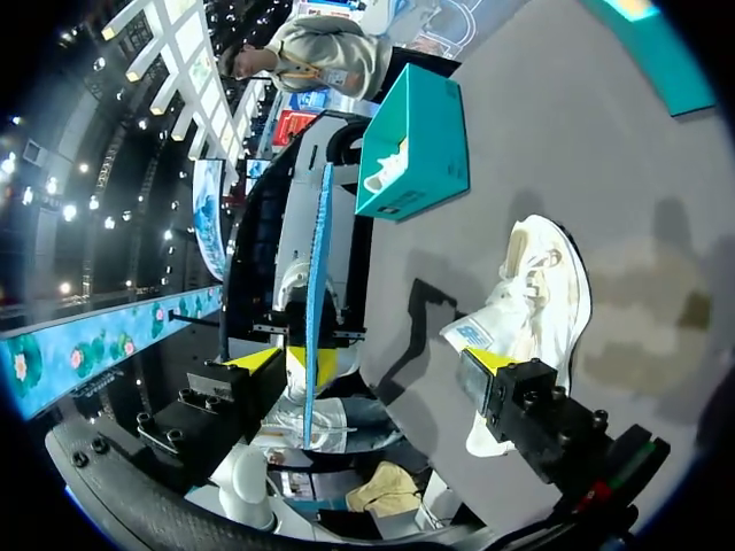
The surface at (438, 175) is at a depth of 41.8 centimeters.
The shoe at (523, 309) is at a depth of 20.0 centimeters.
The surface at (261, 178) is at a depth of 245.2 centimeters.
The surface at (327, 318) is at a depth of 28.1 centimeters.
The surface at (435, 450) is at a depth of 40.7 centimeters.
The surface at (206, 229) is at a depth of 540.8 centimeters.
